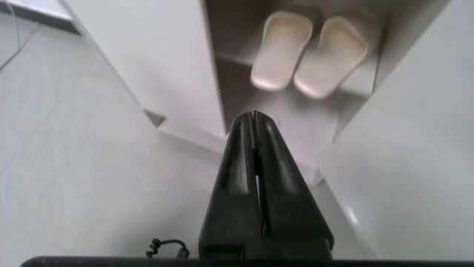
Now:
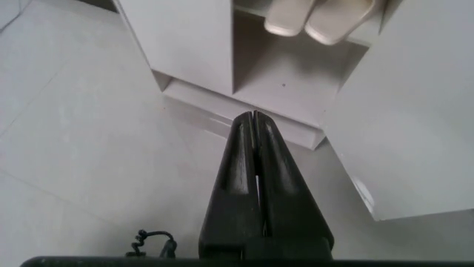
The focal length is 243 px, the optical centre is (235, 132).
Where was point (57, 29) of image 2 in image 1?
[54, 64]
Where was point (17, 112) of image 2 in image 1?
[12, 152]
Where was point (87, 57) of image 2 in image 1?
[83, 92]
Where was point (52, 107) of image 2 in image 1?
[47, 145]
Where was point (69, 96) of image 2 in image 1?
[64, 134]
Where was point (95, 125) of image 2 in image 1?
[88, 165]
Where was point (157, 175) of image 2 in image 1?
[150, 218]
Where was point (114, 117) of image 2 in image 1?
[108, 155]
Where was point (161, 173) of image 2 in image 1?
[154, 216]
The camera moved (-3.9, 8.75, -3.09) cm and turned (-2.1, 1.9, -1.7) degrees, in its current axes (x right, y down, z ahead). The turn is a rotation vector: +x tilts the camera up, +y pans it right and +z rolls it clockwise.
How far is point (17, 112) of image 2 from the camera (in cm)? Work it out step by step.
Match in image 1: (12, 152)
Lens distortion: small
Without the rotation = (12, 152) rotated by (2.1, -1.9, 1.7) degrees = (-3, 137)
Parallax in y = 137 - 112 = 25 px
Pixels from centre = 137 - 132 = 5 px
Depth = (focal length · move down - pixels from centre · move ahead) / parallax = (243 · 8.75 - 5 · (-3.09)) / 25 = (2126.25 - (-15.45)) / 25 = 2141.7 / 25 = 85.7 cm
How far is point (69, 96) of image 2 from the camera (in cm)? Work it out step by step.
Match in image 1: (64, 134)
Lens distortion: small
Without the rotation = (64, 134) rotated by (2.1, -1.9, 1.7) degrees = (52, 120)
Parallax in y = 120 - 96 = 24 px
Pixels from centre = 120 - 132 = -12 px
Depth = (focal length · move down - pixels from centre · move ahead) / parallax = (243 · 8.75 - (-12) · (-3.09)) / 24 = (2126.25 - 37.08) / 24 = 2089.17 / 24 = 87.0 cm
